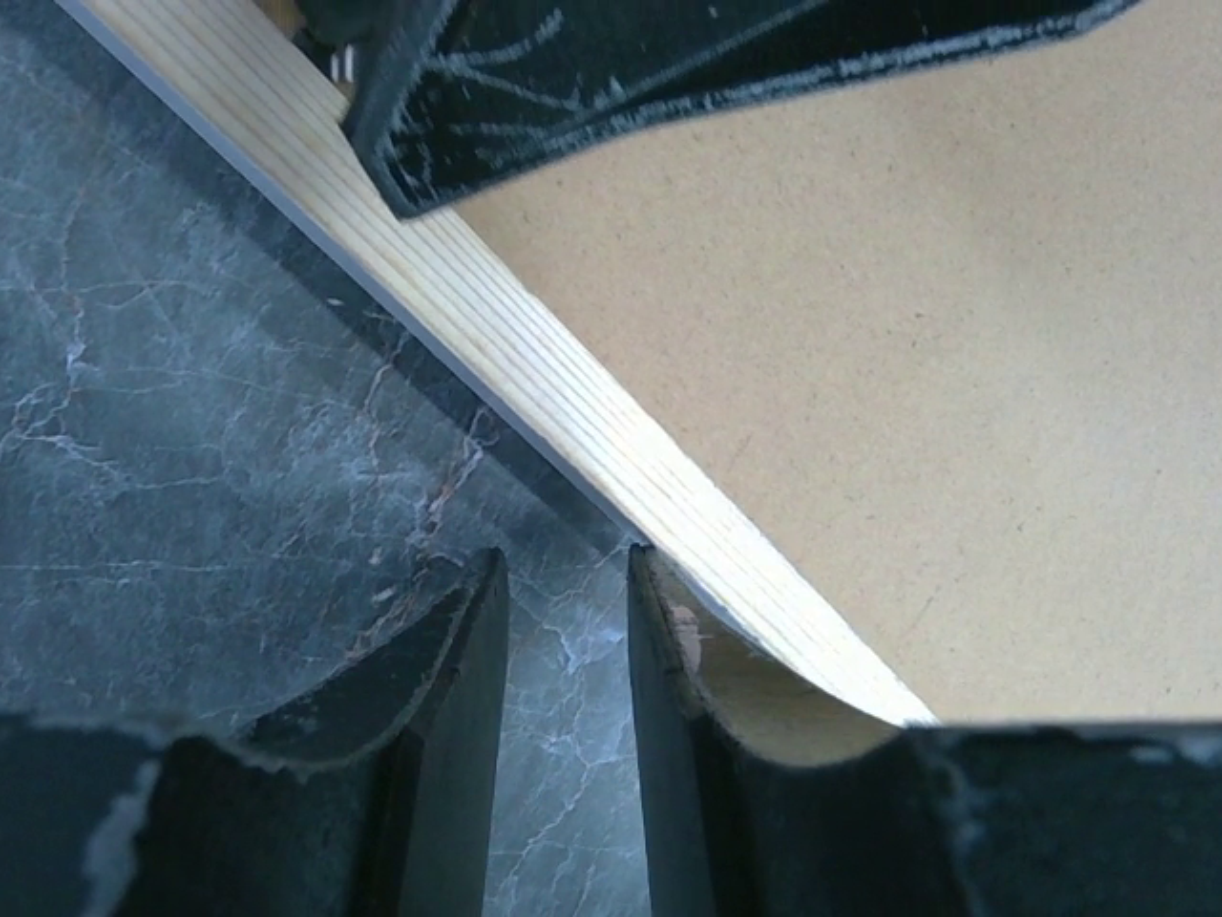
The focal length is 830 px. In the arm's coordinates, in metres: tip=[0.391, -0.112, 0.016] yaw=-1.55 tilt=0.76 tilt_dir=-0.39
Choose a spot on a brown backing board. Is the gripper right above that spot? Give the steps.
Brown backing board: pixel (969, 295)
Spot straight below the gripper: (549, 551)
Error right in the picture ≈ 0.089 m
Error up in the picture ≈ 0.047 m
Picture right, in the arm's axes = (cos(yaw), sin(yaw)) = (cos(-1.55), sin(-1.55)) = (0.021, -1.000)
Picture up, in the arm's axes = (-sin(yaw), cos(yaw)) = (1.000, 0.021)
Move = error right * picture right + error up * picture up = 0.089 * (0.021, -1.000) + 0.047 * (1.000, 0.021) = (0.049, -0.088) m
Goal = tip + move = (0.391, -0.112) + (0.049, -0.088) = (0.440, -0.200) m
Distance to move = sqrt(0.049^2 + (-0.088)^2) = 0.101 m
Lined up (within 0.02 m)? 0.101 >= 0.02, so no
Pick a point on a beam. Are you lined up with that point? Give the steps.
Beam: pixel (205, 48)
Spot straight below the gripper: (549, 551)
Error right in the picture ≈ -0.052 m
Error up in the picture ≈ 0.079 m
Picture right, in the arm's axes = (cos(yaw), sin(yaw)) = (cos(-1.55), sin(-1.55)) = (0.021, -1.000)
Picture up, in the arm's axes = (-sin(yaw), cos(yaw)) = (1.000, 0.021)
Move = error right * picture right + error up * picture up = -0.052 * (0.021, -1.000) + 0.079 * (1.000, 0.021) = (0.078, 0.054) m
Goal = tip + move = (0.391, -0.112) + (0.078, 0.054) = (0.469, -0.058) m
Distance to move = sqrt(0.078^2 + 0.054^2) = 0.095 m
Lined up (within 0.02 m)? 0.095 >= 0.02, so no
